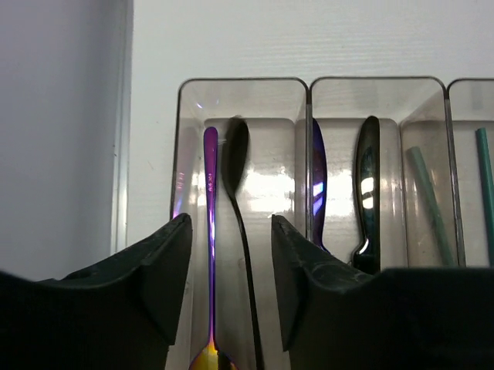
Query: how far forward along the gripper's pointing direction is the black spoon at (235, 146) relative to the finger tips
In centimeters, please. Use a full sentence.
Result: The along-axis distance from the fingertips to the black spoon at (235, 146) works out to 9.0 centimeters.
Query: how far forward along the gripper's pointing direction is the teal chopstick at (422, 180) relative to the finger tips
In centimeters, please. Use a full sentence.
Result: The along-axis distance from the fingertips to the teal chopstick at (422, 180) works out to 6.5 centimeters.
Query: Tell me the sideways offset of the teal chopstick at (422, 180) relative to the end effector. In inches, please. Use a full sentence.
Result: The sideways correction needed to align the end effector with the teal chopstick at (422, 180) is 5.5 inches to the right.
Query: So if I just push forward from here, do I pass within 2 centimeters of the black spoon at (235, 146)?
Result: no
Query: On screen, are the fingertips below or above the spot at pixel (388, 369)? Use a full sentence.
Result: In the camera image, the fingertips are above the spot at pixel (388, 369).
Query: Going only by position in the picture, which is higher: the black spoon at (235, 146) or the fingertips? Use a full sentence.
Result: The black spoon at (235, 146) is higher in the picture.
